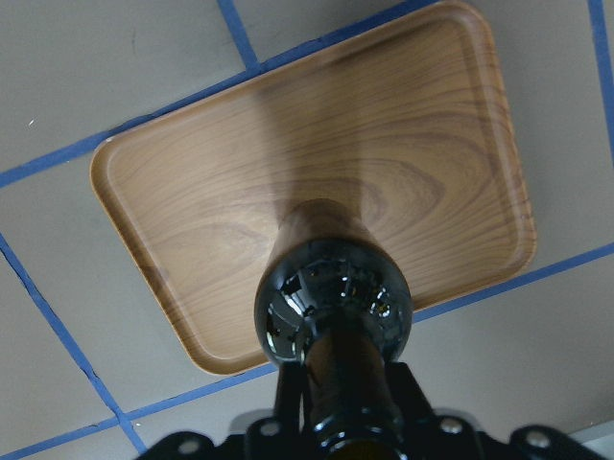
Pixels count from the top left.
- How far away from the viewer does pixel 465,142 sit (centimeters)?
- 33.7 centimeters.
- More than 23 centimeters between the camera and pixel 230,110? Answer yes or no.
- Yes.
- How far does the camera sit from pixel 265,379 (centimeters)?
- 40.8 centimeters.
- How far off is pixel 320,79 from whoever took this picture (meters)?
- 0.319 meters.
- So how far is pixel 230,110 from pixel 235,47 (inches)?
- 1.7 inches.
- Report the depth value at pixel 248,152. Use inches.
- 13.2 inches.
